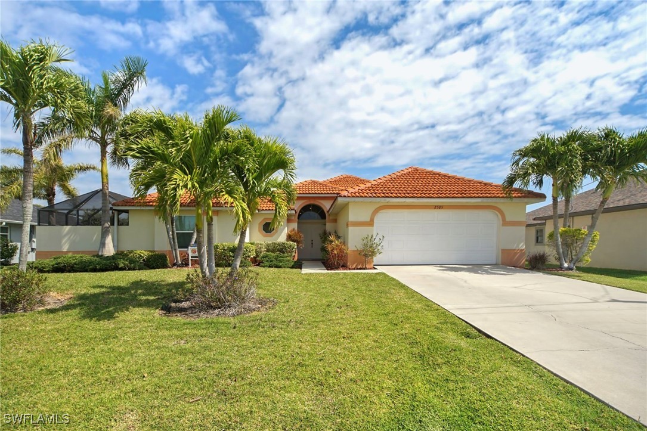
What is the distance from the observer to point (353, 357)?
4242 mm

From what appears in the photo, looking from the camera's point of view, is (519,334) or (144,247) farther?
(144,247)

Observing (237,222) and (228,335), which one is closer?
(228,335)

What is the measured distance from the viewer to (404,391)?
338 centimetres

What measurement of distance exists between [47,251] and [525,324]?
19.9m

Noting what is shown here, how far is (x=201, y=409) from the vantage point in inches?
122

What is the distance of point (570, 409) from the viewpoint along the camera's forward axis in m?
2.99

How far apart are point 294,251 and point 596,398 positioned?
41.9 feet

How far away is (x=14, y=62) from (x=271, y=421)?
28.2 feet

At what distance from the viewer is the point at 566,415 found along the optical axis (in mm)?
2906

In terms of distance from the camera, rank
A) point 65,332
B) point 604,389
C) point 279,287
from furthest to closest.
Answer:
point 279,287 > point 65,332 > point 604,389

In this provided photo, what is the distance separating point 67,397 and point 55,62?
7476 millimetres

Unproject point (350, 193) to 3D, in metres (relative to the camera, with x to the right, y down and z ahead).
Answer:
(1.22, -0.98, 13.13)

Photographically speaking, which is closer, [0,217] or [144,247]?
[144,247]

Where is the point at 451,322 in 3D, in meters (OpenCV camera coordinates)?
(2.43, 2.03, 5.64)

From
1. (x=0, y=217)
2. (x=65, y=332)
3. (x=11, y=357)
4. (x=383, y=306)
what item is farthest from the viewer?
(x=0, y=217)

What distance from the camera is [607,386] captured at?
333 centimetres

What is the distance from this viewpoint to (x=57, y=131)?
12438 mm

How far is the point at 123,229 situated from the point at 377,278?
43.5ft

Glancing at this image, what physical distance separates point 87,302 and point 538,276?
14224 millimetres

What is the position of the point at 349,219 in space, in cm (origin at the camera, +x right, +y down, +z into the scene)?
(115, 19, 1329)

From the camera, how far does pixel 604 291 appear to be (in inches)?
328

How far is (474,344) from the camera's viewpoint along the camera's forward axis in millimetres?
4586
